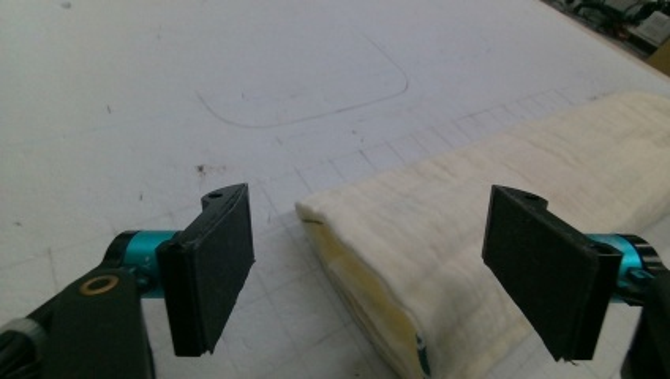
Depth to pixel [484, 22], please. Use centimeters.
36.0 cm
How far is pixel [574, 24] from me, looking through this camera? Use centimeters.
43.5 cm
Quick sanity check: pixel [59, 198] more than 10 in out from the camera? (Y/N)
N
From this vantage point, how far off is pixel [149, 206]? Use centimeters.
13.9 cm
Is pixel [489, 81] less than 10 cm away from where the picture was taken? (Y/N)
N
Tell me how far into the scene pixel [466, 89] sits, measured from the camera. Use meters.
0.261 m
